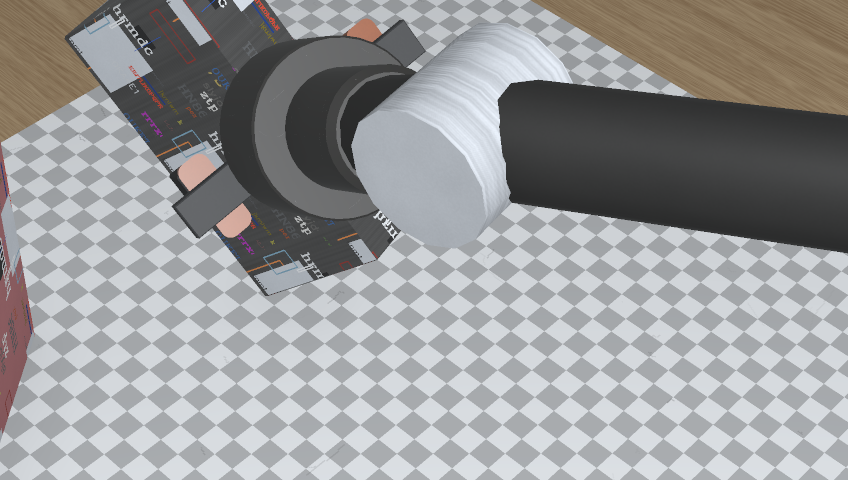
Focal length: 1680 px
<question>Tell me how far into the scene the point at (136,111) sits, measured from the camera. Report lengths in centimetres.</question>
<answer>80 cm</answer>
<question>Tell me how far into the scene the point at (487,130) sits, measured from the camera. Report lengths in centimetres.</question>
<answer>53 cm</answer>
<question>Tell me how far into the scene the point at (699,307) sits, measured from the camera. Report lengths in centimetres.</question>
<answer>88 cm</answer>
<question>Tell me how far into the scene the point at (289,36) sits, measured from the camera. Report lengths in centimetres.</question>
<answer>78 cm</answer>
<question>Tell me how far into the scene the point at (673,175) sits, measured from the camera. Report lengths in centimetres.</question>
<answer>51 cm</answer>
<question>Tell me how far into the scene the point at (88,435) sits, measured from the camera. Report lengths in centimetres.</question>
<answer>80 cm</answer>
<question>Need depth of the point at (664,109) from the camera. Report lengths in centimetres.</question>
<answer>51 cm</answer>
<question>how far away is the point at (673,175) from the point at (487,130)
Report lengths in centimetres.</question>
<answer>6 cm</answer>
